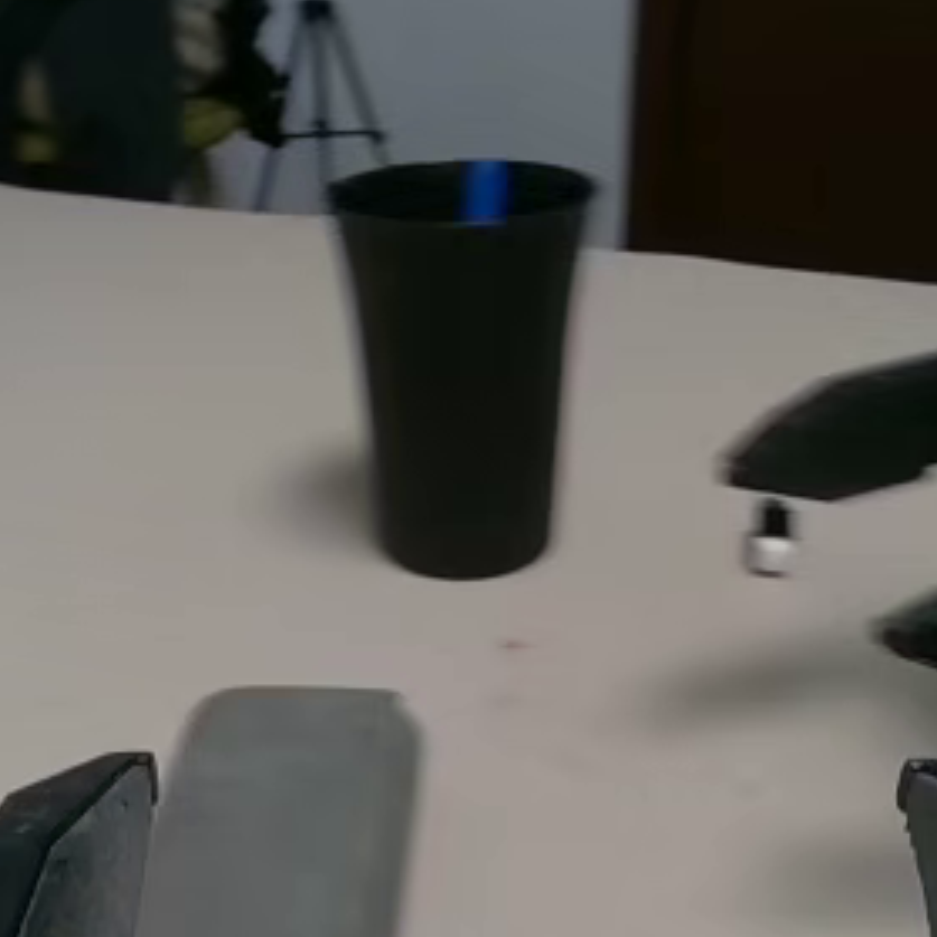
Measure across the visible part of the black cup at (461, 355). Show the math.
True span: about 13.4 cm
Edge pixels: (461, 162), (461, 575)
Span in pixels = 575 - 162 = 413 px
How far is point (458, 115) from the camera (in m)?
2.229
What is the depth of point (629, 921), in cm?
29.2
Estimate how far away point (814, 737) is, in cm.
34.7
